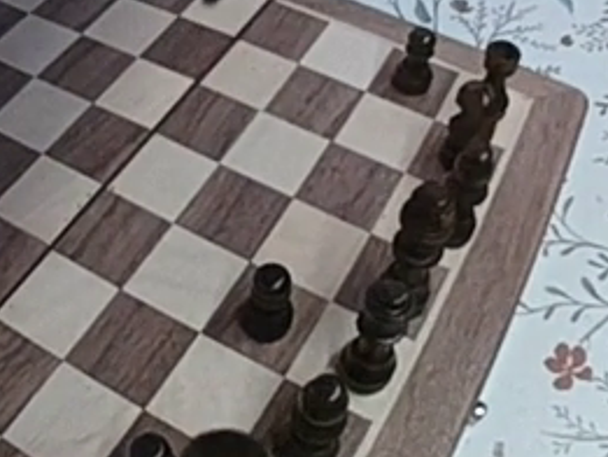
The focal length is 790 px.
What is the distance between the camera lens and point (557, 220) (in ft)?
1.02

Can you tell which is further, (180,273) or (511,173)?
(511,173)

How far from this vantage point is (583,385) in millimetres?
269

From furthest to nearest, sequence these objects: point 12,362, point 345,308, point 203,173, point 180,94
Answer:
point 180,94, point 203,173, point 345,308, point 12,362

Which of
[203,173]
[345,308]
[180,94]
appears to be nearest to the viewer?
[345,308]

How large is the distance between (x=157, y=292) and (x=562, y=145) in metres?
0.17

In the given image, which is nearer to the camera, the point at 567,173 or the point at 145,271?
the point at 145,271

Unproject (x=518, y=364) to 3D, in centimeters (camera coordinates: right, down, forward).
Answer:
(7.5, 4.9, 27.2)

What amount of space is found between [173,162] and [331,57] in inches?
3.31

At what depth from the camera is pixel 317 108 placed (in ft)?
0.99

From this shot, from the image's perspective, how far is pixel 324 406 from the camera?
19.3cm

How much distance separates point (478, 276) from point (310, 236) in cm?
5.8

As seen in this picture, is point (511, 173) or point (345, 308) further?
point (511, 173)

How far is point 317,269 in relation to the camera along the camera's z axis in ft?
0.85

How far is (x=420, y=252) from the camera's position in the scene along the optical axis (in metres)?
0.23

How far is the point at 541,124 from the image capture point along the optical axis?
1.009ft

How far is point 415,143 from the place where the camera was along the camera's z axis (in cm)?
29.7

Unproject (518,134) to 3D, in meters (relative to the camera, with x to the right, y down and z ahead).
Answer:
(0.084, -0.035, 0.303)

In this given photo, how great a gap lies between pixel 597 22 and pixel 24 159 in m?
0.29

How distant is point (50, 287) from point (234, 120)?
95mm

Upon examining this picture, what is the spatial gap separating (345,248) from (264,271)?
0.05 m

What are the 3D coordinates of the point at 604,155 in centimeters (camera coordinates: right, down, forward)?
(13.3, -2.9, 33.3)

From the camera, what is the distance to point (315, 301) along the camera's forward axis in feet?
0.83
